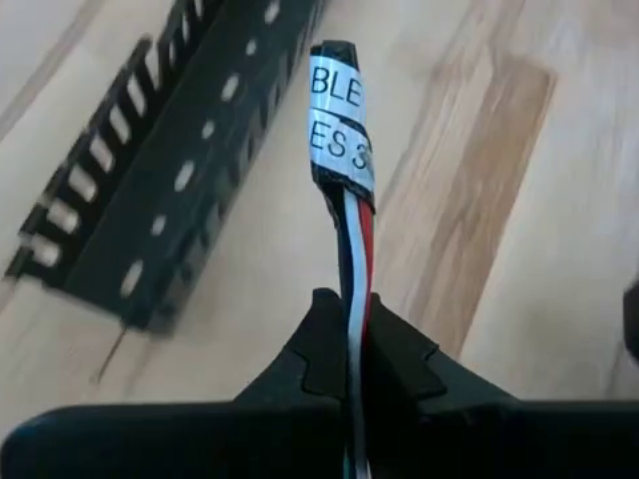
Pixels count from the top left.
Operator: Does point 24,20 lie farther from the camera than point 406,359?
Robot: yes
Operator: In this image, is point 60,57 over 8.4 cm away from the camera?
Robot: yes
Operator: Which is further into the scene, point 280,29 or point 324,359?
Robot: point 280,29
Operator: At what distance from the camera does point 577,345 appear? Answer in centimeters.
Robot: 19.9 cm
Operator: Give the 3D distance separating point 60,57 and point 24,20. Answer in centimeters.
Robot: 2.6 cm
Operator: Let me know the depth of point 187,168. Answer in centimeters.
Robot: 18.7 cm
Operator: Next, the distance between point 187,168 and point 324,359. Answer in centimeters.
Robot: 14.2 cm
